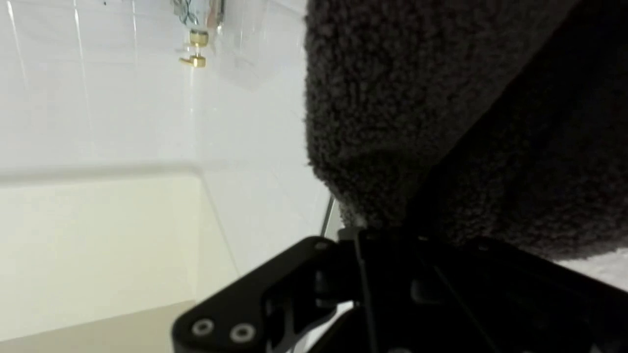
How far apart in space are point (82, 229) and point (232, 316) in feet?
3.917

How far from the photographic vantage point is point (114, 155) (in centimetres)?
101.2

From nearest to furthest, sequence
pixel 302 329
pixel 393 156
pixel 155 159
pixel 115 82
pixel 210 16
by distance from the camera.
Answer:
1. pixel 302 329
2. pixel 393 156
3. pixel 210 16
4. pixel 115 82
5. pixel 155 159

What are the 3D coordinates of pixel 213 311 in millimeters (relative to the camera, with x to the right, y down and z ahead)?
(-25, 33, 90)

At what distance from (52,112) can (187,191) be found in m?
0.410

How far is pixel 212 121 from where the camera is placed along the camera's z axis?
3.137ft

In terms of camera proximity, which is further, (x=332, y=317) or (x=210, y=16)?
(x=210, y=16)

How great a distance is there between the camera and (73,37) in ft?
2.633

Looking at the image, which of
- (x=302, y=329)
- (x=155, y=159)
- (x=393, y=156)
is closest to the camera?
(x=302, y=329)

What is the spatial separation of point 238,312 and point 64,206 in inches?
45.42

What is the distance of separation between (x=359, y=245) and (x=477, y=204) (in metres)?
0.055

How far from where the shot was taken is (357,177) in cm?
13.9

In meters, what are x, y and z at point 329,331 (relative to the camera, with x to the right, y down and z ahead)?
(0.004, 0.037, 0.087)

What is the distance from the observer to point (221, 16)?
77.0cm

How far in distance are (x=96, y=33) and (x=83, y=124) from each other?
244 mm

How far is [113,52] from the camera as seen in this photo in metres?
0.851

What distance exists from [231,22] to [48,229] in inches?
31.46

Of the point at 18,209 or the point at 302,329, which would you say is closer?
the point at 302,329

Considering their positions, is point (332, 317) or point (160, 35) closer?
point (332, 317)

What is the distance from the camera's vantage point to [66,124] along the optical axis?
35.85 inches

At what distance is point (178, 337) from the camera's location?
0.080 meters

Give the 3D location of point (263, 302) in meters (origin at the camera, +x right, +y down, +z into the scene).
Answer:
(-0.013, 0.032, 0.093)

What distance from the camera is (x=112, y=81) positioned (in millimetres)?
890
